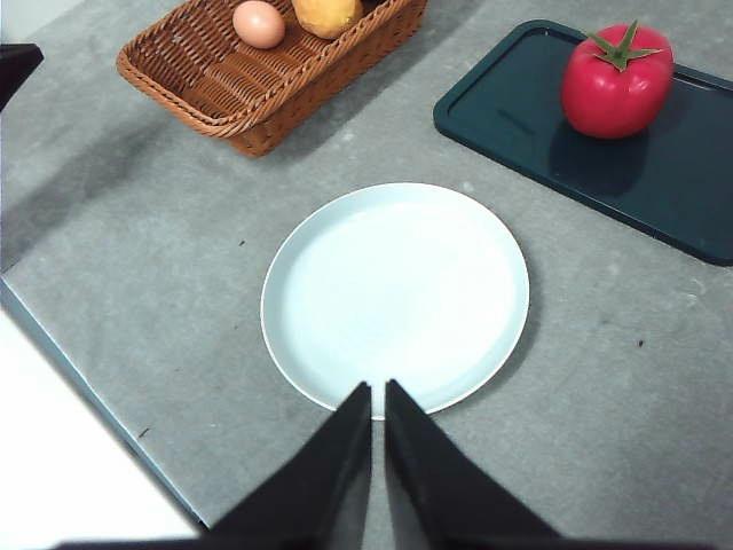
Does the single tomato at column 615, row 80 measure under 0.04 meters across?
No
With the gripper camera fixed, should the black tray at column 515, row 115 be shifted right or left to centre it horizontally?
left
